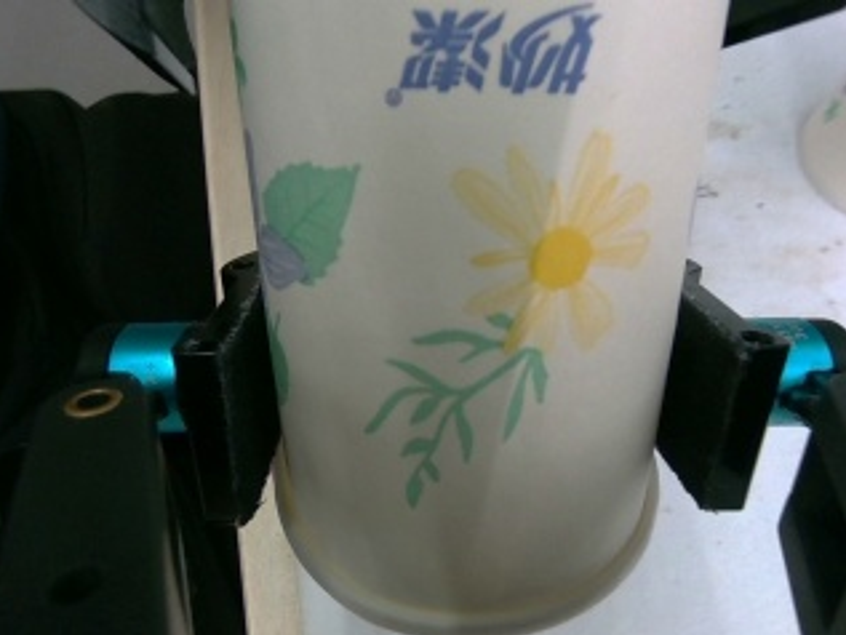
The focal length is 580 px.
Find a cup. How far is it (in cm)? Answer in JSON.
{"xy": [471, 268], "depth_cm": 6.4}
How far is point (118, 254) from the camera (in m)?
0.294
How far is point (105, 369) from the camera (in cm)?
8.1
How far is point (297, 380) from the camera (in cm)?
7.9
